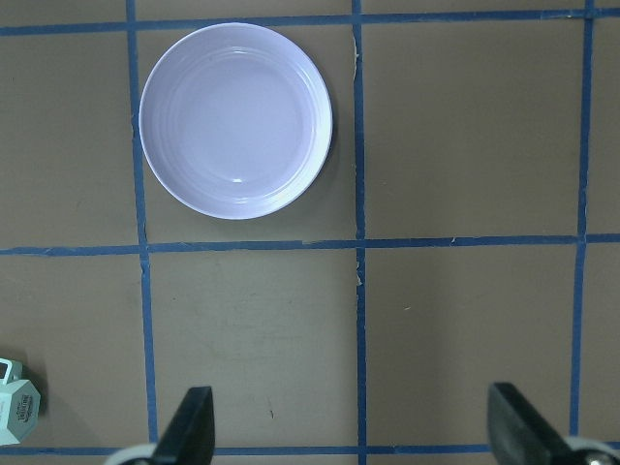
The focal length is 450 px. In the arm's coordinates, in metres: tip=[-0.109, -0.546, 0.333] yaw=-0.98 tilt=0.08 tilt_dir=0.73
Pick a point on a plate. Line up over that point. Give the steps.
Plate: at (235, 108)
Spot straight below the gripper: (329, 273)
Error right in the image ≈ -0.098 m
Error up in the image ≈ 0.182 m
Image right, in the arm's axes = (cos(yaw), sin(yaw)) = (cos(-0.98), sin(-0.98)) = (0.557, -0.830)
Image up, in the arm's axes = (-sin(yaw), cos(yaw)) = (0.830, 0.557)
Move = error right × image right + error up × image up = -0.098 × (0.557, -0.830) + 0.182 × (0.830, 0.557) = (0.096, 0.183) m
New position = tip + move = (-0.109, -0.546) + (0.096, 0.183) = (-0.013, -0.363) m
Distance to move = √(0.096² + 0.183²) = 0.207 m
Lined up to begin with (within 0.02 m)? 0.207 ≥ 0.02, so no
